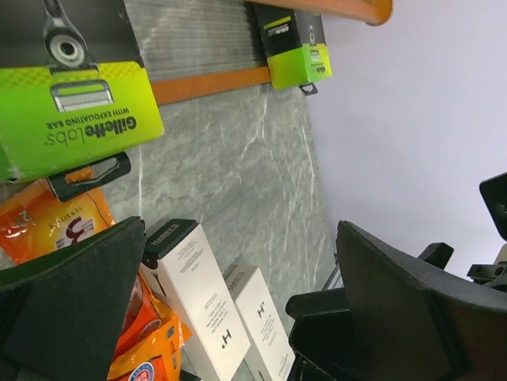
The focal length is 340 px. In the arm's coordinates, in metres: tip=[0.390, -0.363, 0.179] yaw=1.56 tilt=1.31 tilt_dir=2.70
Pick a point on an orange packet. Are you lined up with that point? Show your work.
Orange packet: at (33, 225)
Spot straight below the gripper: (72, 232)
Gap right in the picture ~ -0.023 m
Gap up in the picture ~ 0.003 m
Picture right, in the arm's axes = (cos(yaw), sin(yaw)) = (cos(1.56), sin(1.56)) = (0.011, 1.000)
Picture up, in the arm's axes = (-sin(yaw), cos(yaw)) = (-1.000, 0.011)
Move = gap right * picture right + gap up * picture up = -0.023 * (0.011, 1.000) + 0.003 * (-1.000, 0.011) = (-0.003, -0.023) m
Goal = tip + move = (0.390, -0.363) + (-0.003, -0.023) = (0.387, -0.386) m
Distance to move = sqrt((-0.003)**2 + (-0.023)**2) = 0.023 m
Lined up (within 0.02 m)? 0.023 >= 0.02, so no
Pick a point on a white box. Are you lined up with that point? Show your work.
White box: at (179, 266)
Spot straight below the gripper: (72, 232)
Gap right in the picture ~ 0.093 m
Gap up in the picture ~ -0.025 m
Picture right, in the arm's axes = (cos(yaw), sin(yaw)) = (cos(1.56), sin(1.56)) = (0.011, 1.000)
Picture up, in the arm's axes = (-sin(yaw), cos(yaw)) = (-1.000, 0.011)
Move = gap right * picture right + gap up * picture up = 0.093 * (0.011, 1.000) + (-0.025) * (-1.000, 0.011) = (0.026, 0.093) m
Goal = tip + move = (0.390, -0.363) + (0.026, 0.093) = (0.416, -0.270) m
Distance to move = sqrt(0.026**2 + 0.093**2) = 0.097 m
Lined up (within 0.02 m)? 0.097 >= 0.02, so no
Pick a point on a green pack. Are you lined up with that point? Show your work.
Green pack: at (293, 34)
Spot straight below the gripper: (72, 232)
Gap right in the picture ~ 0.223 m
Gap up in the picture ~ 0.260 m
Picture right, in the arm's axes = (cos(yaw), sin(yaw)) = (cos(1.56), sin(1.56)) = (0.011, 1.000)
Picture up, in the arm's axes = (-sin(yaw), cos(yaw)) = (-1.000, 0.011)
Move = gap right * picture right + gap up * picture up = 0.223 * (0.011, 1.000) + 0.260 * (-1.000, 0.011) = (-0.258, 0.226) m
Goal = tip + move = (0.390, -0.363) + (-0.258, 0.226) = (0.132, -0.137) m
Distance to move = sqrt((-0.258)**2 + 0.226**2) = 0.343 m
Lined up (within 0.02 m)? 0.343 >= 0.02, so no
